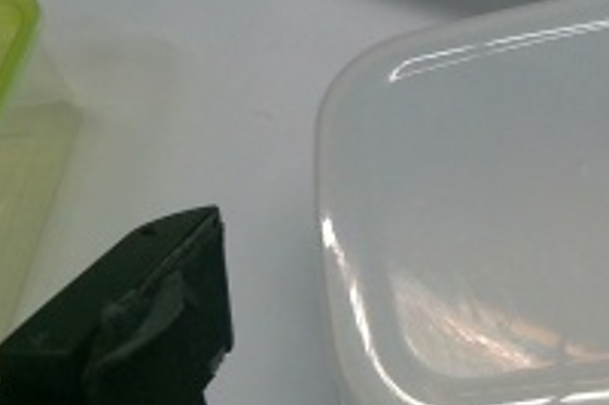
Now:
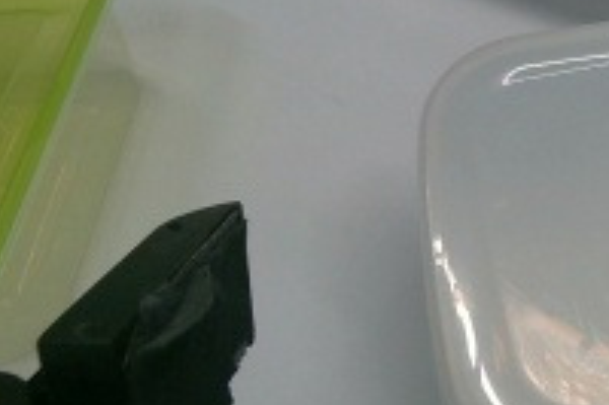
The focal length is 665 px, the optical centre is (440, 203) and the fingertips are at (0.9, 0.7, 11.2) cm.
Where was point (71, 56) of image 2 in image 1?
out of view
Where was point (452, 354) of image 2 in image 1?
[339, 335]
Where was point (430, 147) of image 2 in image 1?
[325, 142]
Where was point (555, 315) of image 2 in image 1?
[438, 288]
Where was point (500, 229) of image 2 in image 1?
[392, 214]
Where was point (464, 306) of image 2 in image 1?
[356, 289]
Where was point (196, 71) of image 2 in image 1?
[133, 98]
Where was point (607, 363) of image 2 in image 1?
[487, 329]
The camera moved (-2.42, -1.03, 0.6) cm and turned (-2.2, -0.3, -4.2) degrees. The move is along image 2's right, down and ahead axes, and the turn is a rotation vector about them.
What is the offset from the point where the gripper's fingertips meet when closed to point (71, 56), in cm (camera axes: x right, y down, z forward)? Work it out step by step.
In image 1: out of view, so can't triangulate
Estimated depth ≈ 21.6 cm
Right of the camera = (x - centre x) * depth / focal length = (71 - 440) * 21.6 / 665 = -12.0 cm
Down from the camera = (y - centre y) * depth / focal length = (56 - 203) * 21.6 / 665 = -4.8 cm
Offset = (right, down, depth) - fingertips = (-12.0, -4.8, 21.6) - (0.9, 0.7, 11.2) = (-12.9, -5.5, 10.4) cm
Would the fingertips close on that exact spot? no
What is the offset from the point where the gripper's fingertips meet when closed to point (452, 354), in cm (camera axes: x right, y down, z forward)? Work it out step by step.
In image 1: (339, 335)
Lens distortion: small
With the camera's turn undone = (339, 335) rotated by (2.2, 0.3, 4.2) degrees = (335, 301)
Disparity in x = 335 - 452 = -117 px
Pixels from centre = 335 - 440 = -105 px
Depth = (focal length * move right - pixels from centre * move ahead) / disparity = (665 * (-2.42) - (-105) * 0.6) / (-117) = (-1609.3 - (-63)) / (-117) = -1546.3 / (-117) = 13.2 cm
Right of the camera = (x - centre x) * depth / focal length = (452 - 440) * 13.2 / 665 = 0.2 cm
Down from the camera = (y - centre y) * depth / focal length = (354 - 203) * 13.2 / 665 = 3.0 cm
Offset = (right, down, depth) - fingertips = (0.2, 3.0, 13.2) - (0.9, 0.7, 11.2) = (-0.7, 2.3, 2.0) cm
Would the fingertips close on that exact spot? no
